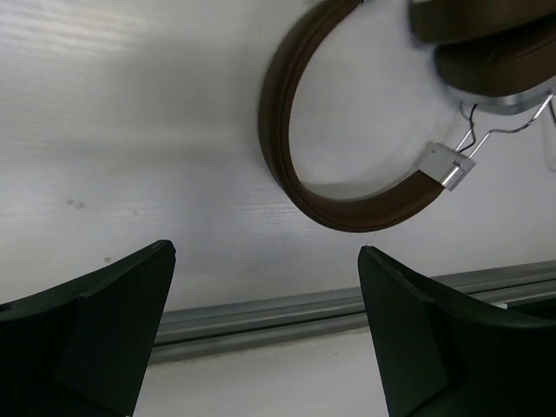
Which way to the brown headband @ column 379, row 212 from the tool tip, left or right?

right

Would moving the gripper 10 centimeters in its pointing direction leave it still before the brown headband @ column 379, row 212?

no

